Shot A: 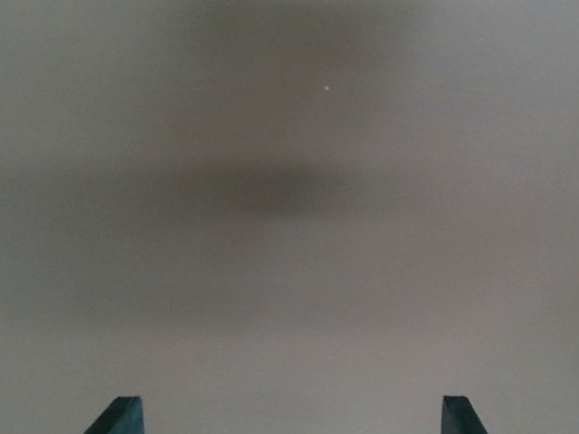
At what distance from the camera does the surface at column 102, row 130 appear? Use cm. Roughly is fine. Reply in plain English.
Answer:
In this image, the depth of the surface at column 102, row 130 is roughly 32 cm.
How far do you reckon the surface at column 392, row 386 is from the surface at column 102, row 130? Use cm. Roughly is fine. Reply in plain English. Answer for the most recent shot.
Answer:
The distance from the surface at column 392, row 386 to the surface at column 102, row 130 is 31 cm.
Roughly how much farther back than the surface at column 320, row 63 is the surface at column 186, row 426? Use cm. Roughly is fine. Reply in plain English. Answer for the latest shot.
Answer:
The surface at column 186, row 426 sits deeper in the scene than the surface at column 320, row 63, by 15 cm.
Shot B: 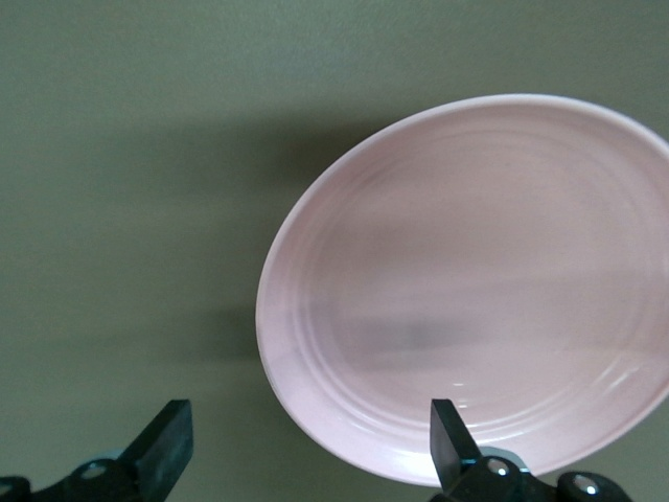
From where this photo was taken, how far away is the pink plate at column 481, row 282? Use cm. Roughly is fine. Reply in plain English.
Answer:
In this image, the depth of the pink plate at column 481, row 282 is roughly 19 cm.
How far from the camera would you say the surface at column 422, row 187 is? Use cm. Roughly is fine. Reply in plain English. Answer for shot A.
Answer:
From the lens, the surface at column 422, row 187 is about 34 cm away.
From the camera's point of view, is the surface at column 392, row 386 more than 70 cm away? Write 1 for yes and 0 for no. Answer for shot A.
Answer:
0
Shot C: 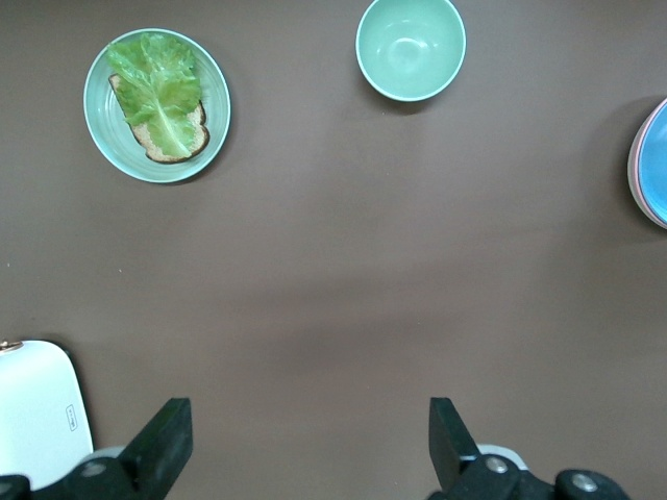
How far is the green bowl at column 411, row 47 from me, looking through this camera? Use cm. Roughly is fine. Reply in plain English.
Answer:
Measured from the camera, the green bowl at column 411, row 47 is 53 cm away.
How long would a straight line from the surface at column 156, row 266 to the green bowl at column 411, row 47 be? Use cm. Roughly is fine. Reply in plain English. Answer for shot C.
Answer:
The real-world distance between the surface at column 156, row 266 and the green bowl at column 411, row 47 is approximately 47 cm.
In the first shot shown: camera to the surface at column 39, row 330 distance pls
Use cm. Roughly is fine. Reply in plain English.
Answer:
The range from the camera to the surface at column 39, row 330 is 40 cm.
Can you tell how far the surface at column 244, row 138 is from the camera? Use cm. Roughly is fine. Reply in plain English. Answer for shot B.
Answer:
The surface at column 244, row 138 has a depth from the camera of 17 cm.
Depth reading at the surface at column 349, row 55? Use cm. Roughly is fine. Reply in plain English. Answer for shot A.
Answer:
The z-distance from the camera to the surface at column 349, row 55 is 30 cm.
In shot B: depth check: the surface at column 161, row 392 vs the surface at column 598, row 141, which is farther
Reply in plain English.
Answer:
When the surface at column 161, row 392 and the surface at column 598, row 141 are compared by camera distance, the farther is the surface at column 161, row 392.
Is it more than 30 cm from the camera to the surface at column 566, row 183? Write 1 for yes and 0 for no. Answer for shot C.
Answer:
1
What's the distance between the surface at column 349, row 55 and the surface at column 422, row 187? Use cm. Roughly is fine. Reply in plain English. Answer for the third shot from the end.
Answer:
The surface at column 349, row 55 and the surface at column 422, row 187 are 10 cm apart.
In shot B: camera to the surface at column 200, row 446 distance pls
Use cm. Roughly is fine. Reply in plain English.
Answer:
The surface at column 200, row 446 appears at a camera distance of 24 cm.
